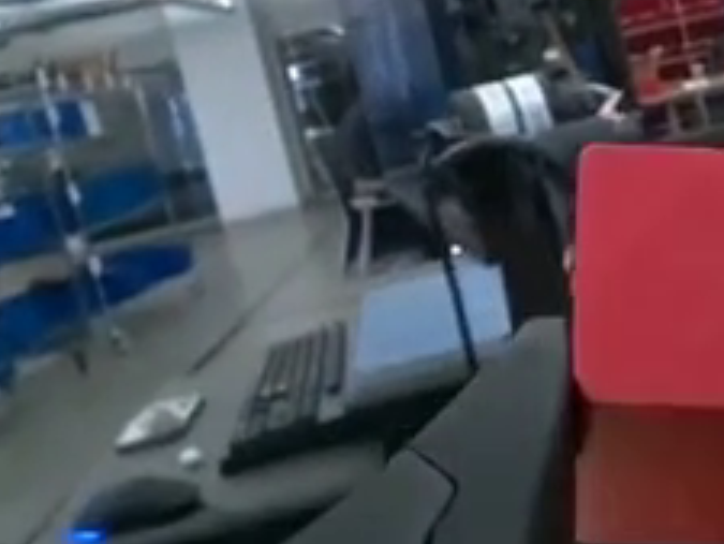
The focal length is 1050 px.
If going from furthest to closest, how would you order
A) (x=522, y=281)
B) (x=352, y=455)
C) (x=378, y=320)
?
(x=378, y=320) > (x=352, y=455) > (x=522, y=281)

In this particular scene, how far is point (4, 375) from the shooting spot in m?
4.913

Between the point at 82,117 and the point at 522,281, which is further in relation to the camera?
the point at 82,117

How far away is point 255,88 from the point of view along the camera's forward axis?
18.072 ft

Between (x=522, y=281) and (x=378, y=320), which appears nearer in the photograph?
(x=522, y=281)

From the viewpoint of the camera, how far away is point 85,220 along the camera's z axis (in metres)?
5.411

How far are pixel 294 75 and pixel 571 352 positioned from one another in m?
5.438

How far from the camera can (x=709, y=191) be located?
0.297ft

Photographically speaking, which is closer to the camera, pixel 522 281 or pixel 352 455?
pixel 522 281

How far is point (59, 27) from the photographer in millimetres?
5310

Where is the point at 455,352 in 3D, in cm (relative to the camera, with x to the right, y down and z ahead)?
(9.7, 8.0, 106.7)

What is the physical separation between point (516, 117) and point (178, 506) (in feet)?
2.264

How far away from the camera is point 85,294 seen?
539.4cm

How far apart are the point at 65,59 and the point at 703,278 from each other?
18.245 ft

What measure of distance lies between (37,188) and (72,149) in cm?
25.8

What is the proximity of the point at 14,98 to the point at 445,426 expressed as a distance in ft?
17.944

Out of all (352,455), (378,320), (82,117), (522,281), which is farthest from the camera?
(82,117)

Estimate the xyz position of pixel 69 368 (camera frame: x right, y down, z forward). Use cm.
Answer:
(-128.4, 42.4, 516.8)

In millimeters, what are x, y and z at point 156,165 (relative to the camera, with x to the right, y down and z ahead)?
(-982, -536, 5470)

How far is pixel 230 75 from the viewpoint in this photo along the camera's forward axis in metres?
5.489

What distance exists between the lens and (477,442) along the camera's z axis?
7.7cm

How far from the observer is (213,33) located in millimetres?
5454
